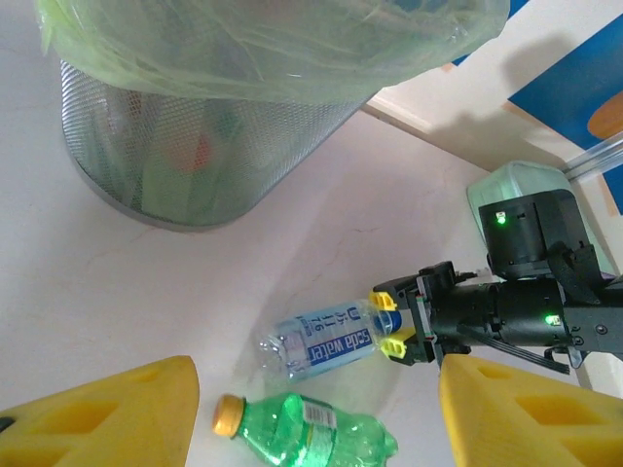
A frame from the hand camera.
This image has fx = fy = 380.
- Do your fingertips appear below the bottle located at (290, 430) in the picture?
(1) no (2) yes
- 1
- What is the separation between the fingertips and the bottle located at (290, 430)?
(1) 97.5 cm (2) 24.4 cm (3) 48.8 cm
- 2
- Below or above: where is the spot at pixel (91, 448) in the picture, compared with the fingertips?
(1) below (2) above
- 1
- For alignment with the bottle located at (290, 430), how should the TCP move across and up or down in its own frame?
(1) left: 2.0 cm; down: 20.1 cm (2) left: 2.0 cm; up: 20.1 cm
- 1
